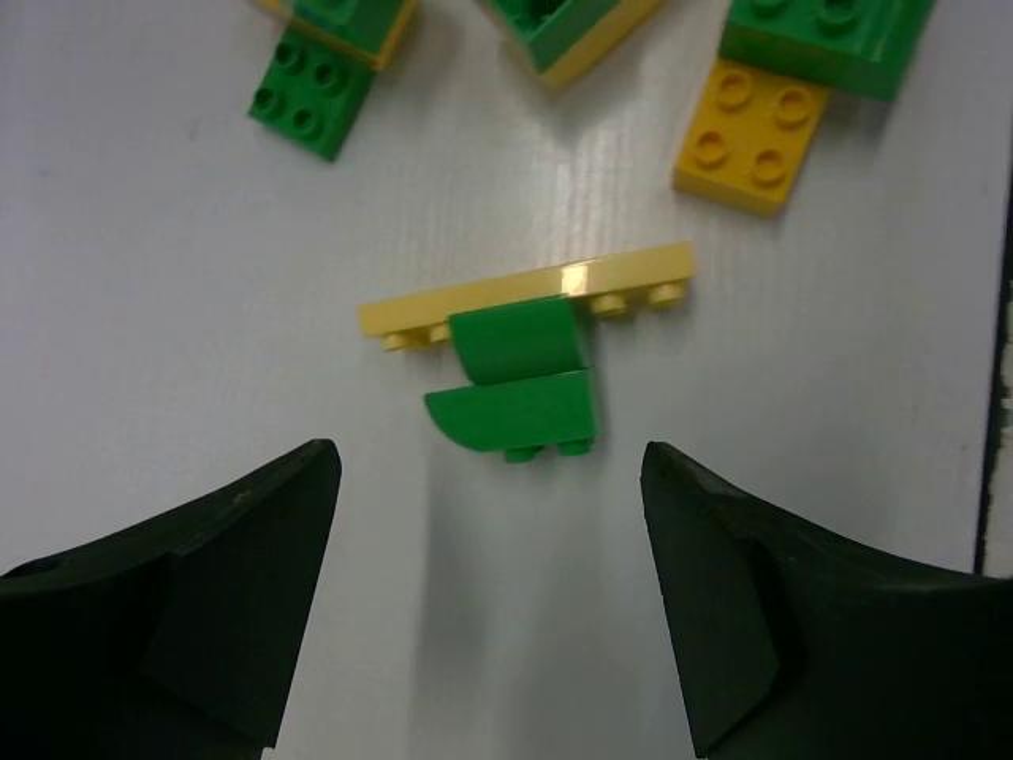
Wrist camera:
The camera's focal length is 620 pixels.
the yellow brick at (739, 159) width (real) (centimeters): 3.1
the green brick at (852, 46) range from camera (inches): 5.7
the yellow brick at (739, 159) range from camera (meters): 0.167
